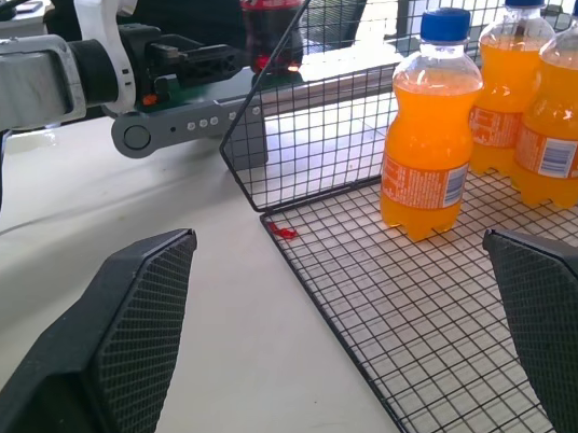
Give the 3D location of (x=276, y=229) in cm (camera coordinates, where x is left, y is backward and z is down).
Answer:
(1.0, -35.3, 1.1)

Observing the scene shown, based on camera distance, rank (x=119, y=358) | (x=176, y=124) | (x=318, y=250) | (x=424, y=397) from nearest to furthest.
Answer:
1. (x=119, y=358)
2. (x=424, y=397)
3. (x=318, y=250)
4. (x=176, y=124)

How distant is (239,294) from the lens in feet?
0.974

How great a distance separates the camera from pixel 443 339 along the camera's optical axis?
10.00 inches

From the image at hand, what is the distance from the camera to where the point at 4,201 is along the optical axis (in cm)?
41.9

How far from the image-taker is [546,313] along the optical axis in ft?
0.247

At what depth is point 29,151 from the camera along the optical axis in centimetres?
51.0

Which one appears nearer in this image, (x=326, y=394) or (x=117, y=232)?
(x=326, y=394)

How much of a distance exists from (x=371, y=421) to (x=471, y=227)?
0.619 feet

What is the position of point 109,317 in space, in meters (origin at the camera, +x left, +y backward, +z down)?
(0.027, -0.064, 0.015)

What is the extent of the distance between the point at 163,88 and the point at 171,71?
2.0cm

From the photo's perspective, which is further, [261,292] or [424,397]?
[261,292]

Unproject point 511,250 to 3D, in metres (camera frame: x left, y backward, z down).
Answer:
(-0.047, -0.087, 0.007)

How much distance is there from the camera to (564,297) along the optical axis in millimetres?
70

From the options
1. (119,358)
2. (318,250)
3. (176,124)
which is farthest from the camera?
(176,124)

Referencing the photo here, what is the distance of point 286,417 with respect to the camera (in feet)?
0.730

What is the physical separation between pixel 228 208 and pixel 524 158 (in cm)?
25.3

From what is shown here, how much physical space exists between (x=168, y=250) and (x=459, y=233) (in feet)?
0.980

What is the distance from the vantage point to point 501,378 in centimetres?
23.0

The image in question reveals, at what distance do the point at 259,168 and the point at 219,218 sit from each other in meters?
0.093

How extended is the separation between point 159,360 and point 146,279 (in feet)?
0.051

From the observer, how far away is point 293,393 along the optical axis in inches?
9.18
